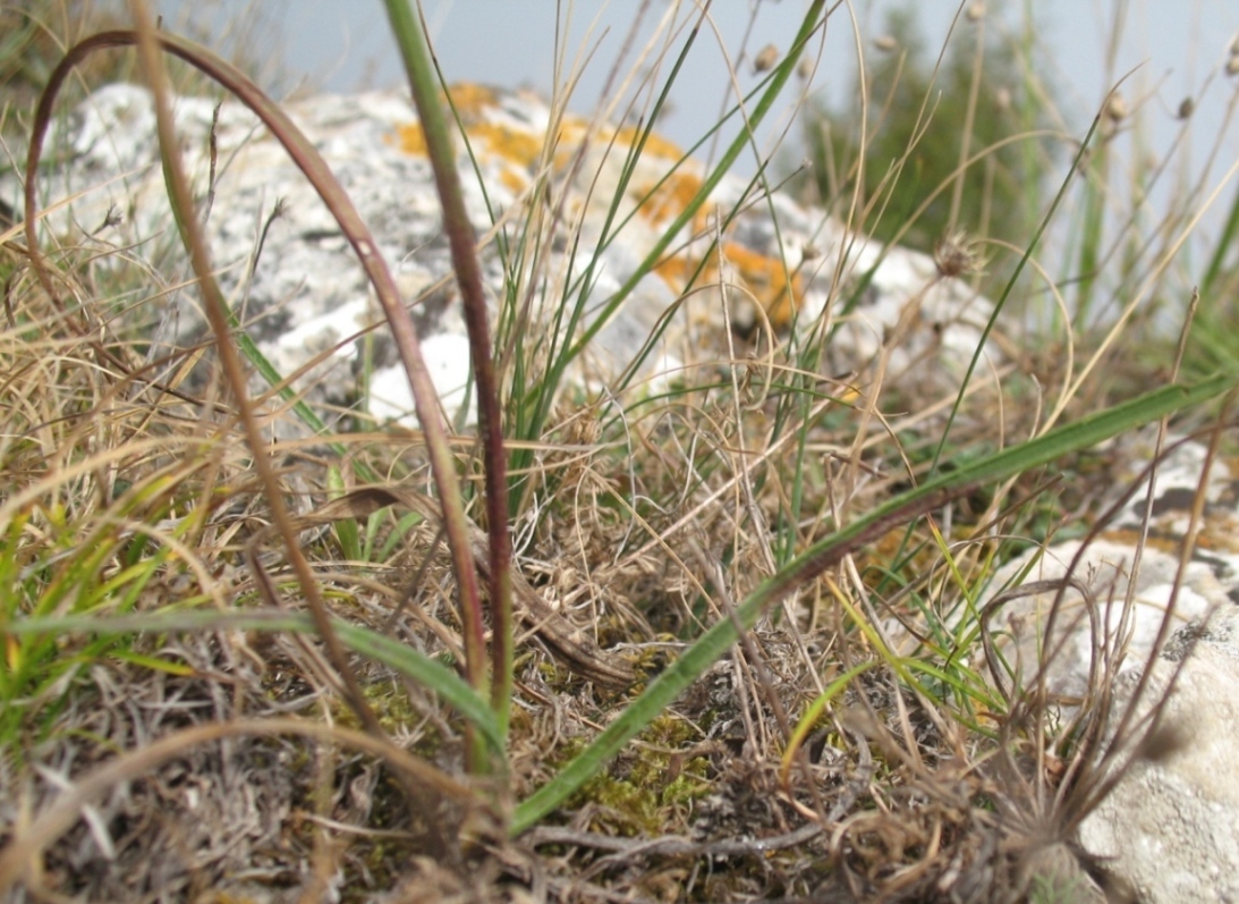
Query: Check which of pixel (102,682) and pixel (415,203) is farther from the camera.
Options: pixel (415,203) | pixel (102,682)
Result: pixel (415,203)
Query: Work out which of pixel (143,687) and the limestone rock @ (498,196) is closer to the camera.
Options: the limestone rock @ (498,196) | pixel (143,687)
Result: pixel (143,687)
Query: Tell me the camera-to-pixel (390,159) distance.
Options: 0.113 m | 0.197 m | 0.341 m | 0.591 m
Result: 0.591 m
